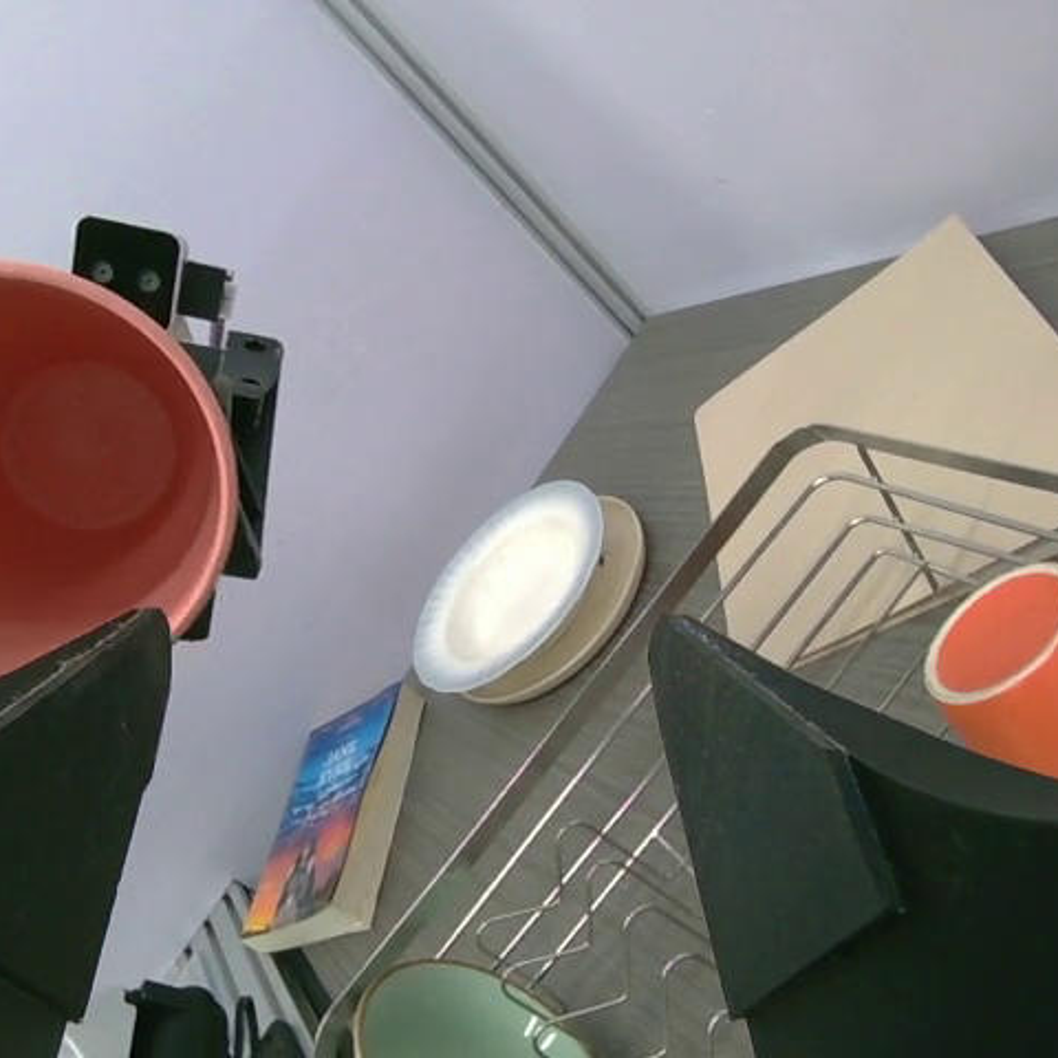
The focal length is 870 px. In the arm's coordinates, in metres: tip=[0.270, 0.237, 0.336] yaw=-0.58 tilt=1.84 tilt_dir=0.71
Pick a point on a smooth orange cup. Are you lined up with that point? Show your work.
Smooth orange cup: at (1023, 671)
Going straight down, the gripper lands: right of the image
Error right in the image ≈ 0.080 m, ignoring height (the point only appears left of the landing spot because of the viewpoint)
Error up in the image ≈ 0.081 m
Image right, in the arm's axes = (cos(yaw), sin(yaw)) = (cos(-0.58), sin(-0.58)) = (0.836, -0.548)
Image up, in the arm's axes = (-sin(yaw), cos(yaw)) = (0.548, 0.836)
Move = error right · image right + error up · image up = 0.080 · (0.836, -0.548) + 0.081 · (0.548, 0.836) = (0.111, 0.024) m
Target = tip + move = (0.270, 0.237) + (0.111, 0.024) = (0.381, 0.261) m
Distance to move = √(0.111² + 0.024²) = 0.114 m
Lined up (within 0.02 m)? 0.114 ≥ 0.02, so no
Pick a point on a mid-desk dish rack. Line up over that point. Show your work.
Mid-desk dish rack: at (611, 948)
Going straight down, the gripper lands: right of the image
Error right in the image ≈ -0.161 m
Error up in the image ≈ 0.182 m
Image right, in the arm's axes = (cos(yaw), sin(yaw)) = (cos(-0.58), sin(-0.58)) = (0.836, -0.548)
Image up, in the arm's axes = (-sin(yaw), cos(yaw)) = (0.548, 0.836)
Move = error right · image right + error up · image up = -0.161 · (0.836, -0.548) + 0.182 · (0.548, 0.836) = (-0.035, 0.240) m
Target = tip + move = (0.270, 0.237) + (-0.035, 0.240) = (0.235, 0.477) m
Distance to move = √((-0.035)² + 0.240²) = 0.243 m
Lined up before the move (within 0.02 m)? 0.243 ≥ 0.02, so no
